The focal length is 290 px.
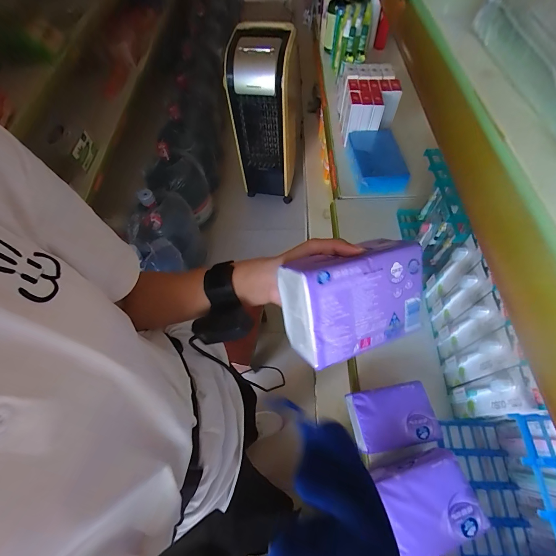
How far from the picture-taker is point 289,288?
286 mm

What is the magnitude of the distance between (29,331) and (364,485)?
0.796 ft

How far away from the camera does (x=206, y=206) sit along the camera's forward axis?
61.42 inches

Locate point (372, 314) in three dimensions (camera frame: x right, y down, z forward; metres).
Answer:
(0.089, 0.034, 0.273)

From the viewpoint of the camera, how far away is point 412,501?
390 millimetres

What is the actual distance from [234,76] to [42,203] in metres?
1.281

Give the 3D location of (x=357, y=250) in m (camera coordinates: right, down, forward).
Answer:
(0.077, -0.026, 0.279)

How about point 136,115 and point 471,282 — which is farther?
point 136,115

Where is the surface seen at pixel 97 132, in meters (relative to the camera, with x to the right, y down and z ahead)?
(-0.770, -0.621, 1.241)

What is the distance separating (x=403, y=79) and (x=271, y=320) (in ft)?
3.387

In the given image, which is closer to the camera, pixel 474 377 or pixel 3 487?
pixel 3 487

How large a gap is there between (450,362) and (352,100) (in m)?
0.736

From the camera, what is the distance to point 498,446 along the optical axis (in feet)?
1.760

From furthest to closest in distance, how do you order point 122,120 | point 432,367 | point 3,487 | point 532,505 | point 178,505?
point 122,120 → point 432,367 → point 532,505 → point 178,505 → point 3,487

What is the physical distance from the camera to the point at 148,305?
14.43 inches

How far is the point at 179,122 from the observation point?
60.99 inches

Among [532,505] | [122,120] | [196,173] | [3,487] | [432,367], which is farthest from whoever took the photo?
[122,120]

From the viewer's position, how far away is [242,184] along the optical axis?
1690mm

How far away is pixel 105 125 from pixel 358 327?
1508 millimetres

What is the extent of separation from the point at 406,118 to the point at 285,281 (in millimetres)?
905

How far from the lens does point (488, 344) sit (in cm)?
44.1

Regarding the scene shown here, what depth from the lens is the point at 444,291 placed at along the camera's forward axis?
60.6 cm

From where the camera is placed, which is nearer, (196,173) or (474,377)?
(474,377)
